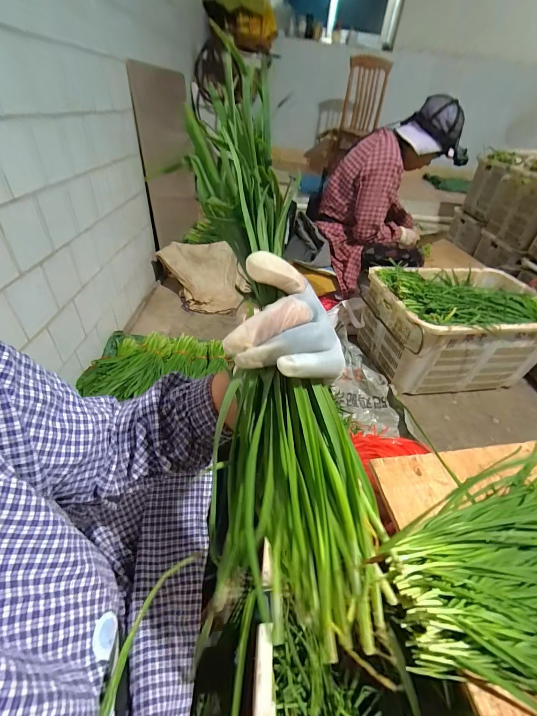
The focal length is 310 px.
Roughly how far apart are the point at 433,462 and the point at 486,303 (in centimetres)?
79.4

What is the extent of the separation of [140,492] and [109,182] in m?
1.18

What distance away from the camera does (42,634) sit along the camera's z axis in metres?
0.19

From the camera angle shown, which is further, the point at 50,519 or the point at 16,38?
the point at 16,38

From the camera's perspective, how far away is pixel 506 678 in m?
0.35

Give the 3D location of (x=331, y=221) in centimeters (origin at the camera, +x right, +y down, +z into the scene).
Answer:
(28.9, -62.7, 140.1)

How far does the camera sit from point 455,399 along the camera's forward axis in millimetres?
1233

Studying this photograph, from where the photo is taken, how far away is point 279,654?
48.7 cm

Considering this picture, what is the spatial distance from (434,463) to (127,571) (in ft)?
1.70

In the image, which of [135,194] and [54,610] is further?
[135,194]

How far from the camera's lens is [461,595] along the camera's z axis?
0.38 meters

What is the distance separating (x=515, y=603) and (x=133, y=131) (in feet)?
5.82

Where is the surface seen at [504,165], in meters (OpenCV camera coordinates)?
(1.518, -1.241, 1.964)

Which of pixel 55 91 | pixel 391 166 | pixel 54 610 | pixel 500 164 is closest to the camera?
pixel 54 610

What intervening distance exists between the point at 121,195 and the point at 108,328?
1.835 ft

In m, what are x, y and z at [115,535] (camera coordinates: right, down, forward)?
(-0.200, 0.233, 0.400)

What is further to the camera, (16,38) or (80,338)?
(80,338)

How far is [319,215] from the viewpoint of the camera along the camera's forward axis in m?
1.41

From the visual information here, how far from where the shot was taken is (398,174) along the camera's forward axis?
122.3cm

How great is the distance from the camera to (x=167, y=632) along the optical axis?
0.33 metres

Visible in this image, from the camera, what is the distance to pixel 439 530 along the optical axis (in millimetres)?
445

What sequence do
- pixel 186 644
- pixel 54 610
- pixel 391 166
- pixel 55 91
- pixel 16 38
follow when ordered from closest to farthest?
1. pixel 54 610
2. pixel 186 644
3. pixel 16 38
4. pixel 55 91
5. pixel 391 166

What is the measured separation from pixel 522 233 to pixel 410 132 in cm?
99.8
